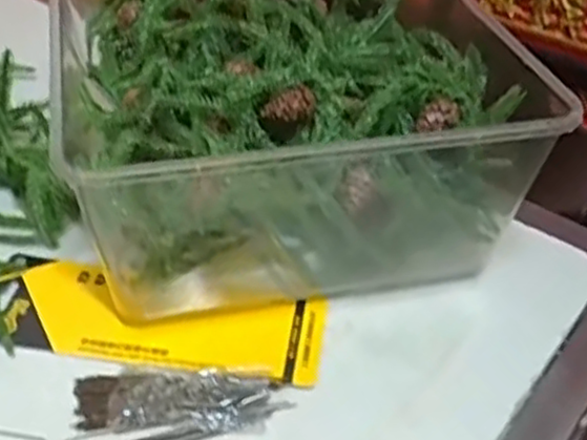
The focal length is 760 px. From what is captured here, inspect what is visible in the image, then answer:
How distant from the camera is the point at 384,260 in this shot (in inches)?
20.14

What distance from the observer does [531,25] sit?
3.181 ft

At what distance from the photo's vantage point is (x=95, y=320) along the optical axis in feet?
1.60

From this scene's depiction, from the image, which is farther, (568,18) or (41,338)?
(568,18)

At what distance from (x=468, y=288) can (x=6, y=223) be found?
34.1 cm

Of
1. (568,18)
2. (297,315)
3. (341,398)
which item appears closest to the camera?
(341,398)

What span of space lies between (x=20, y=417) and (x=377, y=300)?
0.788 ft

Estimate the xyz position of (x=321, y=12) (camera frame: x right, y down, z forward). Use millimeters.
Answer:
(22, -165, 597)

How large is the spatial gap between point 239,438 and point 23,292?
0.18 meters

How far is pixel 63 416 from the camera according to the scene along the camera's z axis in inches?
17.10

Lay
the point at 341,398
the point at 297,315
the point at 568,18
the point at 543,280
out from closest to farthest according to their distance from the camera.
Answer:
the point at 341,398 < the point at 297,315 < the point at 543,280 < the point at 568,18

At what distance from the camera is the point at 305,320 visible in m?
0.50

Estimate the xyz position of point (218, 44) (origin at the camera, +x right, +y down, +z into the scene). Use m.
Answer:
(-0.053, -0.125, 0.537)

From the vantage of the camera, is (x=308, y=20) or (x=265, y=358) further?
(x=308, y=20)

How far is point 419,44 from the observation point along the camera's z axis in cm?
59.4

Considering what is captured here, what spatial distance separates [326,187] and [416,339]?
0.382 feet

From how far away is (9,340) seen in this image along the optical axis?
468 millimetres

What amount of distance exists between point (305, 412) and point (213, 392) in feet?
0.18

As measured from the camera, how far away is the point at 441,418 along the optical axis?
46.1 centimetres

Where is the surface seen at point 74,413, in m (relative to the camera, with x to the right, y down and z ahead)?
(-0.127, 0.112, 0.436)

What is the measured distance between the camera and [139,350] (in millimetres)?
471

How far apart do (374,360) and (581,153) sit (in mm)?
665

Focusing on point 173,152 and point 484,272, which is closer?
point 173,152
